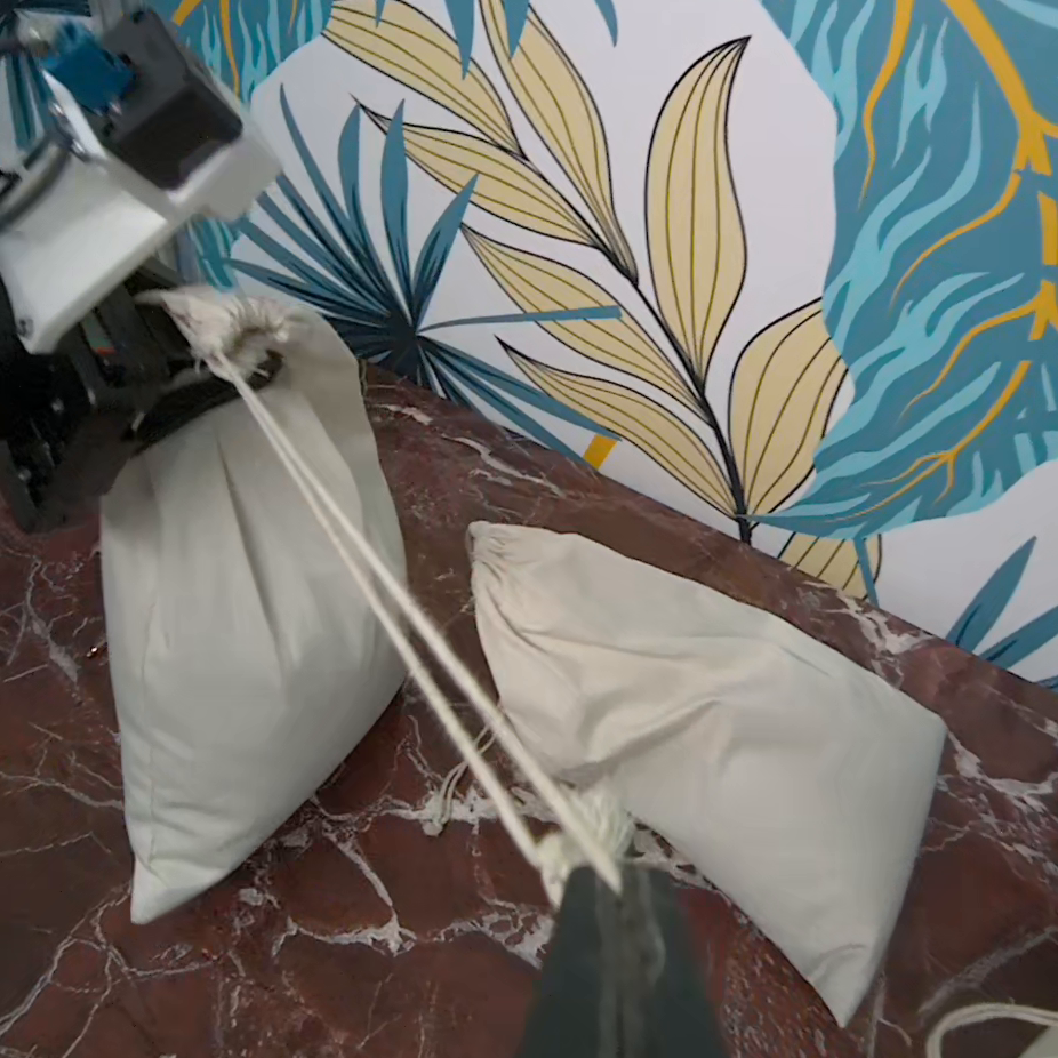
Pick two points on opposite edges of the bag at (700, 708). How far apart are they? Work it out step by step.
Physical size ≈ 27.4 cm
Opposite edges: (488, 524), (905, 885)
Apparent size = √((905 - 488)² + (885 - 524)²) = 552 px
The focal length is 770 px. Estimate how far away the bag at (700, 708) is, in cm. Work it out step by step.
Depth = focal length · physical size / apparent size = 770 · 27.4 / 552 = 38.2 cm
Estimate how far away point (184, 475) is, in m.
0.30
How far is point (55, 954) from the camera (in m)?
0.36
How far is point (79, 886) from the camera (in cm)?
38.3
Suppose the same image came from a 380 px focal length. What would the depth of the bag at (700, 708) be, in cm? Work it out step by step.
Depth = focal length · physical size / apparent size = 380 · 27.4 / 552 = 18.9 cm
